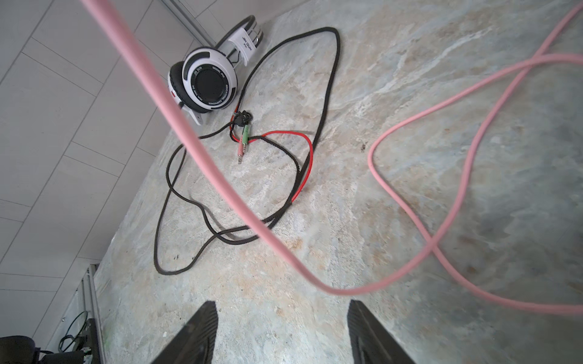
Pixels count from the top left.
Measured from the camera, the plugs located at x=243, y=142 is 0.326m away.
Seen from the camera, point x=276, y=109 lies at a depth of 0.320m.
The z-distance from the camera to point x=441, y=334 is 0.129m.
Of the pair point x=390, y=173 and point x=248, y=256, the one farther out is point x=248, y=256.
Point x=299, y=331 has a depth from the camera of 0.182m.
From where the picture was taken, point x=192, y=94 is about 0.383m away.
Seen from the camera, point x=394, y=52 lies at a depth of 0.225m.
